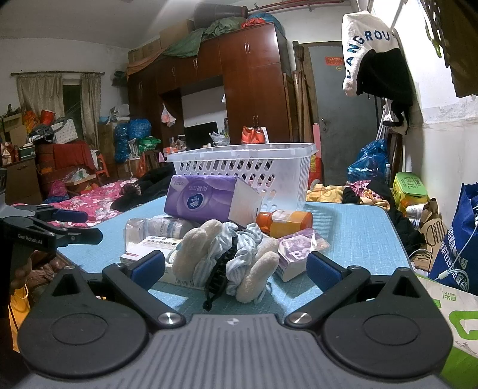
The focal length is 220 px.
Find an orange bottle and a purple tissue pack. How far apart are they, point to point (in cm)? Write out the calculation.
Orange bottle: pixel (279, 223), depth ≈ 30.5 cm
Purple tissue pack: pixel (200, 199), depth ≈ 31.0 cm
Gap in the image plane ≈ 11.6 cm
Depth gap = 31.0 - 30.5 = 0.5 cm
Total distance = sqrt(gap in the image plane^2 + depth gap^2) = sqrt(11.6^2 + 0.5^2) = 11.6 cm
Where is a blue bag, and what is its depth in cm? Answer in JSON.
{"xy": [372, 159], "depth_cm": 140.4}
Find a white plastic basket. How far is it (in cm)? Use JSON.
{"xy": [276, 169], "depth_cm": 34.9}
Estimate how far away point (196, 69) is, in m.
2.673
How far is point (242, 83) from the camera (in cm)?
249.2
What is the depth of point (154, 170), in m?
1.720
